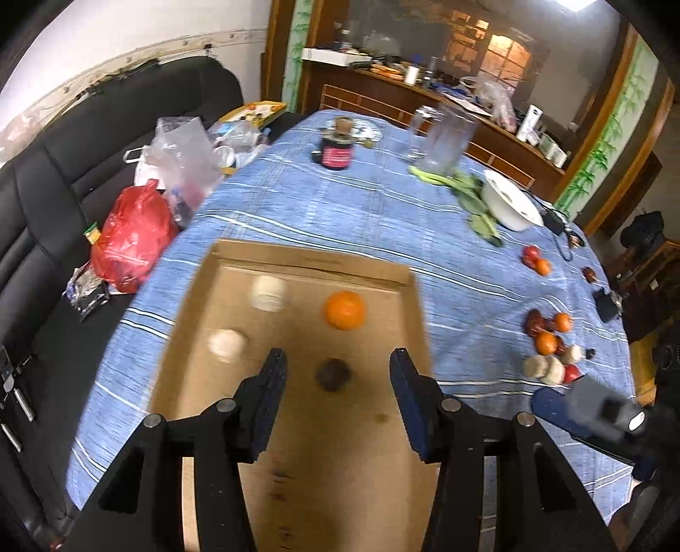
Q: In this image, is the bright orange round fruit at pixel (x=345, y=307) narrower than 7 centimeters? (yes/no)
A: yes
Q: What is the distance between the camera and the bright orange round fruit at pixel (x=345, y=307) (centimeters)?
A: around 22.6 centimeters
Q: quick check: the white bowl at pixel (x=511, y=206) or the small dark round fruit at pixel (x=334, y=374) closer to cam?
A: the small dark round fruit
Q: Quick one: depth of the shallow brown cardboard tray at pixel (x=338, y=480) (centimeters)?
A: around 16.2 centimeters
